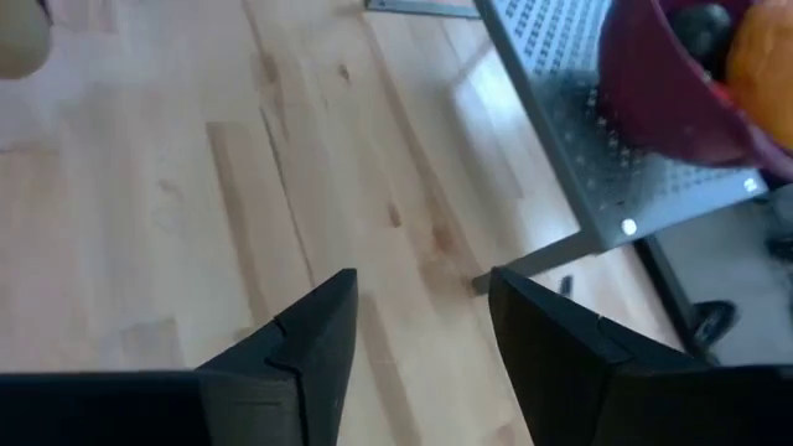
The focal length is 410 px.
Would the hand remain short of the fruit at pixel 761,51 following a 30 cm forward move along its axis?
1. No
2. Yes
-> 1. No
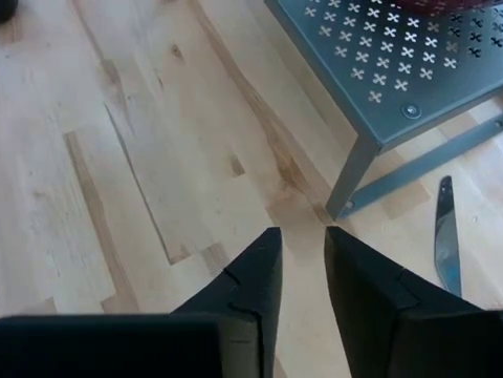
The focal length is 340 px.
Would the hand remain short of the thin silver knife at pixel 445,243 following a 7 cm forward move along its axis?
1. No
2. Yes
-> 2. Yes
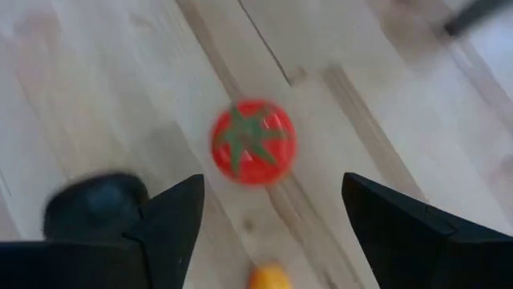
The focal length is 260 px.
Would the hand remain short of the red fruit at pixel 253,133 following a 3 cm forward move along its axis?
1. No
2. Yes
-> 2. Yes
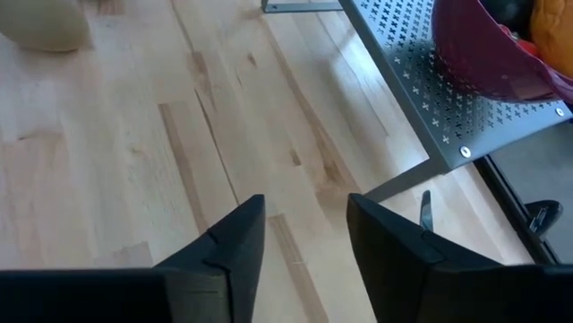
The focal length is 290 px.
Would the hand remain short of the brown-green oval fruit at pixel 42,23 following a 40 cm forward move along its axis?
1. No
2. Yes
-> 1. No
